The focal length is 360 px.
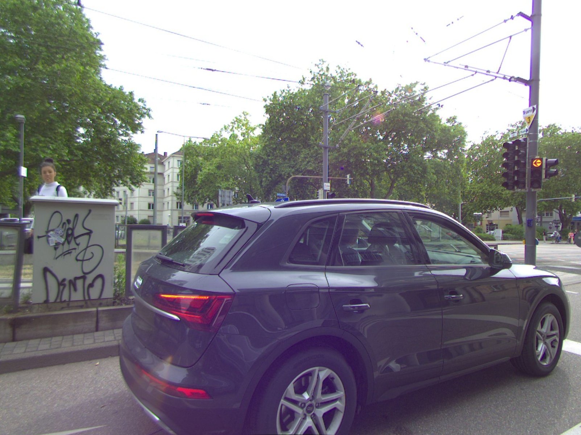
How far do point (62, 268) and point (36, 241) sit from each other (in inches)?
15.4

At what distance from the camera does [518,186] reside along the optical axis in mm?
9758

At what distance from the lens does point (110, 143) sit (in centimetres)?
3057

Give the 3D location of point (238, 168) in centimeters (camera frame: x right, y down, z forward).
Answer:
(-840, -761, 5826)

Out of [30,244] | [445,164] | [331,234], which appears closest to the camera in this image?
[331,234]

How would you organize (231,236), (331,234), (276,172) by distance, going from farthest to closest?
(276,172) → (331,234) → (231,236)

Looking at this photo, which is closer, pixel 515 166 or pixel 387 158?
pixel 515 166

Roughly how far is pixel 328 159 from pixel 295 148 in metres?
9.06

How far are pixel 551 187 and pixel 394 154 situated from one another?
40910mm

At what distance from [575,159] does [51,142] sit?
240 ft

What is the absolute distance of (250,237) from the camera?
7.12 ft

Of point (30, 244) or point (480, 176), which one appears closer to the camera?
point (30, 244)

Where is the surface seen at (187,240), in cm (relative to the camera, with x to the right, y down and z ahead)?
(-89, 19, 310)

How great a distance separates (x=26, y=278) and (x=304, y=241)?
324 centimetres

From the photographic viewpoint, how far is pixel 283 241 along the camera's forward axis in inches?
87.1

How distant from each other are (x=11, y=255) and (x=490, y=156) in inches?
3180

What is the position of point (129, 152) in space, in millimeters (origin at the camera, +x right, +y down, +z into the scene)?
(-14028, -5411, 31293)

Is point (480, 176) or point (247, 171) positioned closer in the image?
point (247, 171)

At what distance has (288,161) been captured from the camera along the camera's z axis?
1795 inches

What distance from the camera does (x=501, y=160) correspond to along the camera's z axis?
1005 centimetres

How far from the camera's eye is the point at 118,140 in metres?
32.6

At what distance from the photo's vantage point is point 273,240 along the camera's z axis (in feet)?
7.14

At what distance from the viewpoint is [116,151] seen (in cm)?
3080
